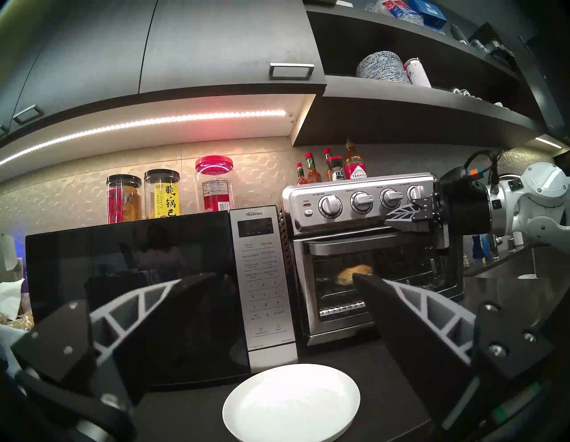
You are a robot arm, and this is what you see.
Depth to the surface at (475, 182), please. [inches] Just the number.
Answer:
10.6
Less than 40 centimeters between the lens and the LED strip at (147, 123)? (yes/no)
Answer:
no
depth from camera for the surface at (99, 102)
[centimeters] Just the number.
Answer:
42.3
